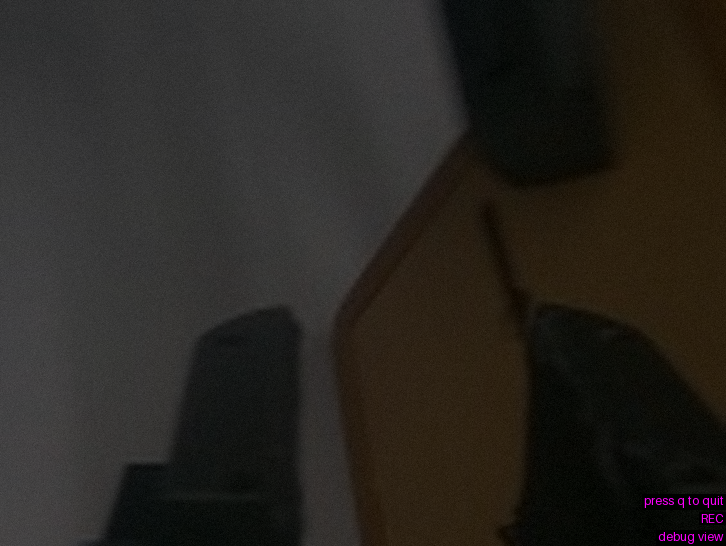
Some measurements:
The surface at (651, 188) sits 0.163 m from the camera.
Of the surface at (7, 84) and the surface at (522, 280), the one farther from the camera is the surface at (7, 84).
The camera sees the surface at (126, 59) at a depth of 0.280 m.
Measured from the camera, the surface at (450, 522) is 0.195 m away.
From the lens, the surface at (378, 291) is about 0.233 m away.
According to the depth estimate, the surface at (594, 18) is 0.183 m from the camera.
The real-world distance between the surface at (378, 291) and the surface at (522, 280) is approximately 0.051 m.
